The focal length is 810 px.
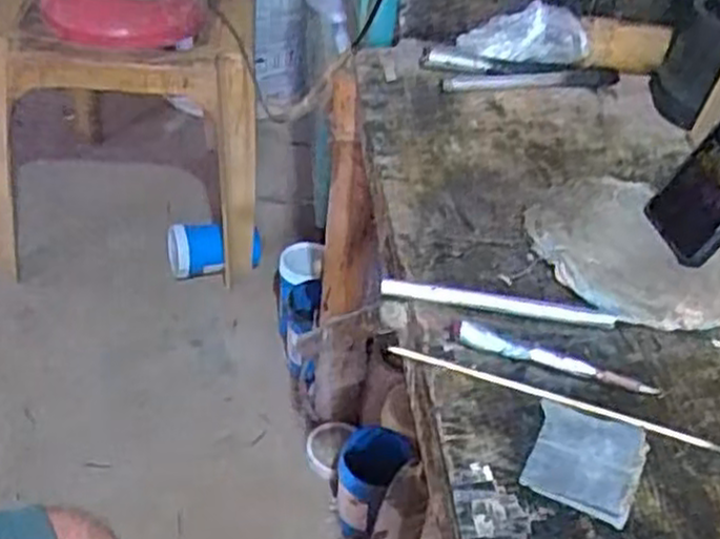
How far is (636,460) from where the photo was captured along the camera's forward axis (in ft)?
1.59

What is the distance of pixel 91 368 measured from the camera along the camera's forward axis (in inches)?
45.06

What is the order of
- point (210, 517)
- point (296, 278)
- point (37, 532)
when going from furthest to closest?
point (296, 278), point (210, 517), point (37, 532)

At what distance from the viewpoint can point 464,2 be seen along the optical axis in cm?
87.2

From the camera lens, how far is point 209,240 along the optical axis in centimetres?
133.5

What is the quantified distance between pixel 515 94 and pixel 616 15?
0.549ft

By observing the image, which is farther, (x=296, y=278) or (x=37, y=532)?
(x=296, y=278)

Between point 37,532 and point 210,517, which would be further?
point 210,517

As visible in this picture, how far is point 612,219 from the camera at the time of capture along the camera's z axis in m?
0.66

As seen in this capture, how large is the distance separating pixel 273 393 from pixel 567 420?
0.72m

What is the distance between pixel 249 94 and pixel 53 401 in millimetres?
514

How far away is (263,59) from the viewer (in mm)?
1624

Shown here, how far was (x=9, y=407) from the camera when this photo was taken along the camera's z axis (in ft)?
3.59

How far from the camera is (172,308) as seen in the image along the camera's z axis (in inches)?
50.56

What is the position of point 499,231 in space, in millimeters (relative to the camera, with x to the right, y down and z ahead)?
(107, -28, 649)

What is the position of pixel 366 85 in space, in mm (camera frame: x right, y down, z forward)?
(3, -181, 820)

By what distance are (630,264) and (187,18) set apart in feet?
2.51

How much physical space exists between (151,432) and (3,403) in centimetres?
21.5

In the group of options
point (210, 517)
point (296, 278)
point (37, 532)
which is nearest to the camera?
point (37, 532)

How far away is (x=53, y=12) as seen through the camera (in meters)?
1.06

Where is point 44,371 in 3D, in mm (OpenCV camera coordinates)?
(-461, 149, 1140)

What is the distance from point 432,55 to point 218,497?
60.7 centimetres
